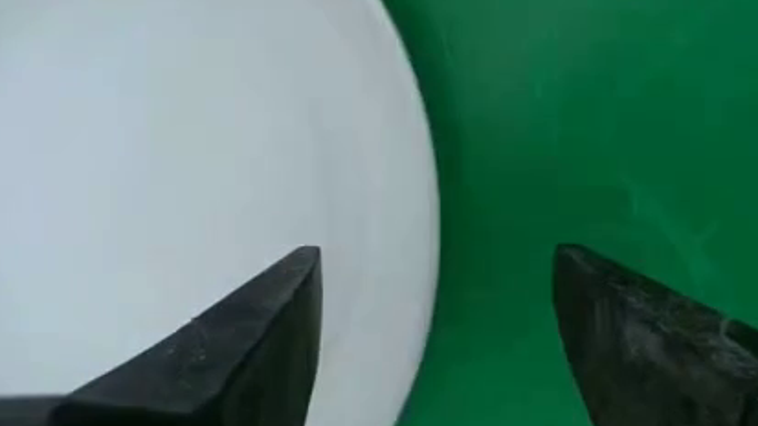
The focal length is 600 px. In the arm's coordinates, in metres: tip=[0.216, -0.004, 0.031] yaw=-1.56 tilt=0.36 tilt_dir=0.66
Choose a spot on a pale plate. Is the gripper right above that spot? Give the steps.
Pale plate: pixel (111, 111)
Where the gripper would land: (465, 234)
Error right in the picture ~ -0.102 m
Error up in the picture ~ 0.032 m
Picture right, in the arm's axes = (cos(yaw), sin(yaw)) = (cos(-1.56), sin(-1.56)) = (0.011, -1.000)
Picture up, in the arm's axes = (-sin(yaw), cos(yaw)) = (1.000, 0.011)
Move = error right * picture right + error up * picture up = -0.102 * (0.011, -1.000) + 0.032 * (1.000, 0.011) = (0.031, 0.102) m
Goal = tip + move = (0.216, -0.004) + (0.031, 0.102) = (0.247, 0.098) m
Distance to move = sqrt(0.031**2 + 0.102**2) = 0.107 m
Lined up (within 0.02 m)? 0.107 >= 0.02, so no
